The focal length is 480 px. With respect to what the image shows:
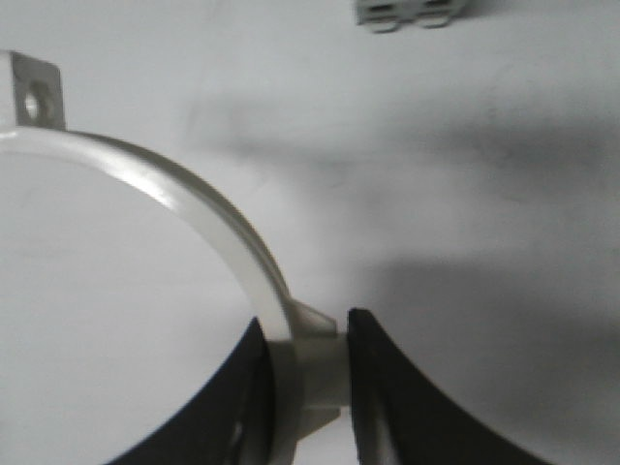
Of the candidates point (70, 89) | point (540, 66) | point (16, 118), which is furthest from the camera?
point (70, 89)

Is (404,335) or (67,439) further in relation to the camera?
(67,439)

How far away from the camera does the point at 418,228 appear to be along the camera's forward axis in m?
0.18

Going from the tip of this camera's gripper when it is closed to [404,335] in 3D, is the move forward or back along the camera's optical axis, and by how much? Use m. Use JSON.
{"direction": "forward", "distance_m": 0.066}

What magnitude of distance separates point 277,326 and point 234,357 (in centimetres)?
1.1

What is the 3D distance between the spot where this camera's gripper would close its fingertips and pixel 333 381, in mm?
34

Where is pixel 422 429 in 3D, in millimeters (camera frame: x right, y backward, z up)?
(16, -67, -29)

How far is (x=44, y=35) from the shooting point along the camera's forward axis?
0.19 meters

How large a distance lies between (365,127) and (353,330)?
0.10 m

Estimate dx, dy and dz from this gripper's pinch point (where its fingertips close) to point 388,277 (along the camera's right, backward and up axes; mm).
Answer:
(28, -65, 11)

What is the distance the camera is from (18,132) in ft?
0.33

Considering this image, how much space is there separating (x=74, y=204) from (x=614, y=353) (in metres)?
0.21

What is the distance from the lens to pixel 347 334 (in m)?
0.10

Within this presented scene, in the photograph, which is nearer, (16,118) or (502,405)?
(16,118)

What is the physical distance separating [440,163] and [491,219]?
2.8cm

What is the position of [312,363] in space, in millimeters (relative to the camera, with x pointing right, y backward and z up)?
(1, -97, -29)

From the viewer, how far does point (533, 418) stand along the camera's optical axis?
179 millimetres

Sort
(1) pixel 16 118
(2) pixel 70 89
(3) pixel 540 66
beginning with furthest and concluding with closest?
(2) pixel 70 89
(3) pixel 540 66
(1) pixel 16 118

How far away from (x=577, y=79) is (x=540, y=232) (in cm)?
5.4

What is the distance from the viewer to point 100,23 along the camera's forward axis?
7.36 inches

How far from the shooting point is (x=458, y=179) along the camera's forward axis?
175 mm

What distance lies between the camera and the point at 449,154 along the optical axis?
17.5 centimetres

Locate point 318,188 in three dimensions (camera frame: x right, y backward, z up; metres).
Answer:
(0.004, -0.182, 0.013)

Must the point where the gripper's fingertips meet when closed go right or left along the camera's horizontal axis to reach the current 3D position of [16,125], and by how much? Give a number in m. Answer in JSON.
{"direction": "left", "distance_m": 0.063}

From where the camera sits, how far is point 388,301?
18.2 centimetres

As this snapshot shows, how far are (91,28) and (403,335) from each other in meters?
0.17

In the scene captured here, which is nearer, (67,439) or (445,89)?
(445,89)
